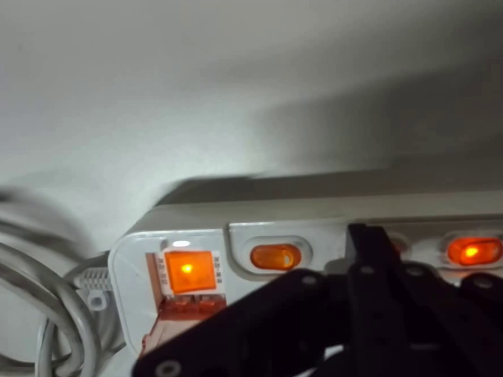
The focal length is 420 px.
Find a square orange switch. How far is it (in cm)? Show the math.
Location: (190, 265)
Edges: (168, 273), (213, 267)
Size in the image = √((213 - 168)² + (273 - 267)²) = 45 px
Physical size ≈ 2.1 cm
Distance = focal length · physical size / size in the image = 420 · 2.1 / 45 = 19.6 cm
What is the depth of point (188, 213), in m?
0.196
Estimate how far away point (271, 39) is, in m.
0.186
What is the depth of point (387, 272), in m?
0.129
